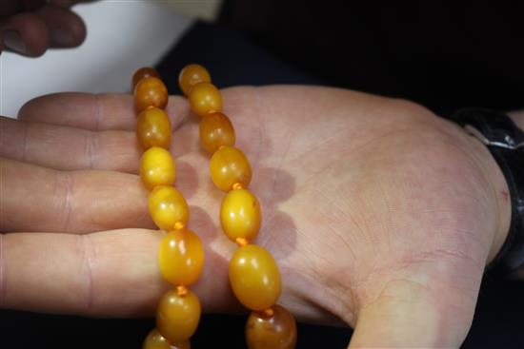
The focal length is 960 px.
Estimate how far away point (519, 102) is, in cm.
50.0
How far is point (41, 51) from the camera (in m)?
0.440
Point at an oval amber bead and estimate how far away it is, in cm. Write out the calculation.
Location: (254, 277)
Edge pixels: (245, 245), (264, 308)
Size in pixels = √((264 − 245)² + (308 − 245)²) = 66 px
Real size ≈ 2.3 cm
Depth = focal length × real size ÷ size in pixels = 960 × 2.3 ÷ 66 = 33.5 cm
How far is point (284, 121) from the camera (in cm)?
41.1
